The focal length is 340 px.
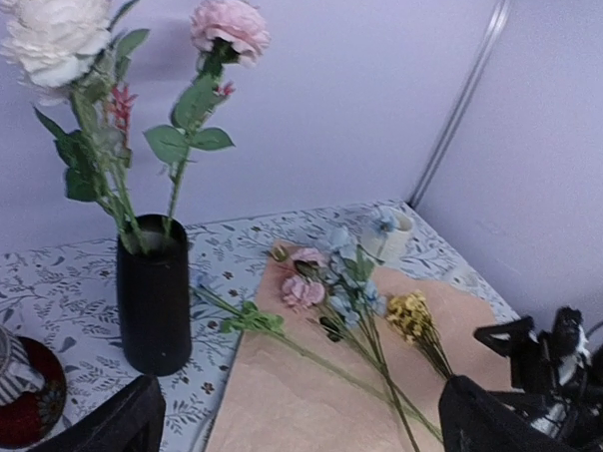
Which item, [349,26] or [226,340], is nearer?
[226,340]

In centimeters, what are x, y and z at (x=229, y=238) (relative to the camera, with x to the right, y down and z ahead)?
(-14.0, 2.5, 64.8)

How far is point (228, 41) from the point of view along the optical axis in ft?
0.876

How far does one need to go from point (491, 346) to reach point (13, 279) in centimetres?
71.4

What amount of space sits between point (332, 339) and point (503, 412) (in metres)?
0.479

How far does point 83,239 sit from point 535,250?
993mm

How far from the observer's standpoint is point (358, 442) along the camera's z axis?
394mm

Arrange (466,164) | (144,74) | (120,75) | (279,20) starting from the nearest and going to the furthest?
(120,75) < (144,74) < (279,20) < (466,164)

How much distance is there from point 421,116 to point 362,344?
57.2 cm

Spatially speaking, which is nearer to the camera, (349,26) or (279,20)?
(279,20)

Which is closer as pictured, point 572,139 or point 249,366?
point 249,366

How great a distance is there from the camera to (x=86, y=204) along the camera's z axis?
48.8cm

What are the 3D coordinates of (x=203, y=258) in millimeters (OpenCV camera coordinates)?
(-174, 58, 585)

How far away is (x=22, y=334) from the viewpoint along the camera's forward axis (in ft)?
1.166

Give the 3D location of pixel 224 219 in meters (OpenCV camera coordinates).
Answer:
(-0.158, -0.014, 0.682)

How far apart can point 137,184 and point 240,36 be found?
1.165ft

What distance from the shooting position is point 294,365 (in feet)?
1.534

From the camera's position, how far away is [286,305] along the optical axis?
0.557m

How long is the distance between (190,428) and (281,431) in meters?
0.116

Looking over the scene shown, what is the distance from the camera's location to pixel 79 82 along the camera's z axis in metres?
0.179

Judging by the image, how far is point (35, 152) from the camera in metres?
0.385

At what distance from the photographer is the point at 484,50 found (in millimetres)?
717

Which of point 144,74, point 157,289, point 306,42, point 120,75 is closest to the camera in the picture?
point 120,75
